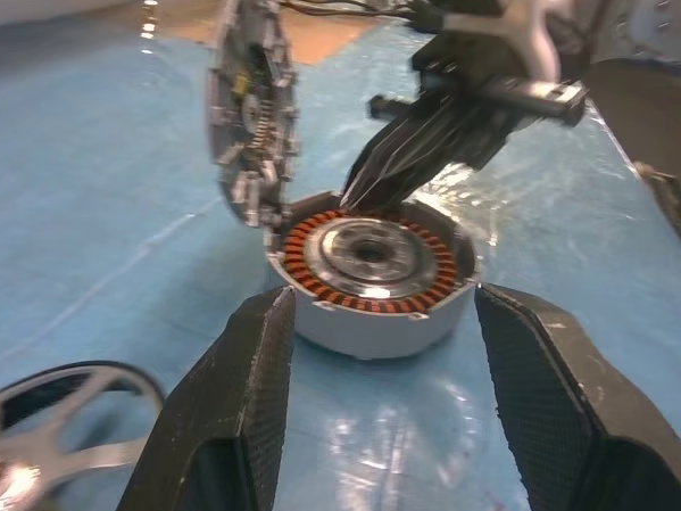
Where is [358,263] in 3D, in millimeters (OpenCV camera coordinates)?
(8, 4, 195)

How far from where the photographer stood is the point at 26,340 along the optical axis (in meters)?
0.173

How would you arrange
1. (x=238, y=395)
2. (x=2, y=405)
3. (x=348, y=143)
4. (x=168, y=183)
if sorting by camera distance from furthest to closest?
1. (x=348, y=143)
2. (x=168, y=183)
3. (x=2, y=405)
4. (x=238, y=395)

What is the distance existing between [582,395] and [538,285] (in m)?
0.186

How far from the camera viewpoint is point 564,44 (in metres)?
0.233

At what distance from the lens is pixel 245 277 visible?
0.717ft

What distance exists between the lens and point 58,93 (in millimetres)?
391

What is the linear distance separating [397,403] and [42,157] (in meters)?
0.283

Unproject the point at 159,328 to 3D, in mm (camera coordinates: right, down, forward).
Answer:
(-76, 31, 186)

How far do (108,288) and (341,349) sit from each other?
0.111 meters

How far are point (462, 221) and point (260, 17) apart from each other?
0.559 ft

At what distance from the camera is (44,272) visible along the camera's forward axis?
0.673 feet

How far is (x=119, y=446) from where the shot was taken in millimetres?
110

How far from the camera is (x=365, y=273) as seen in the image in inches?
7.48

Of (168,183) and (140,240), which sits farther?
(168,183)

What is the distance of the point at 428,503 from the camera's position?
13.9 cm

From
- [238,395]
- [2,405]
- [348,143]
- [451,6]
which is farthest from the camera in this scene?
[348,143]

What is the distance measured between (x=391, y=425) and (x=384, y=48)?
649mm

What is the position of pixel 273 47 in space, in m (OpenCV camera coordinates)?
(-0.029, -0.091, 0.194)

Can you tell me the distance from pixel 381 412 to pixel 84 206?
0.204m

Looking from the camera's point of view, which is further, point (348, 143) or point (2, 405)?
point (348, 143)

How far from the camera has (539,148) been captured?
0.408m

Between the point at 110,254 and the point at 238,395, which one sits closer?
the point at 238,395
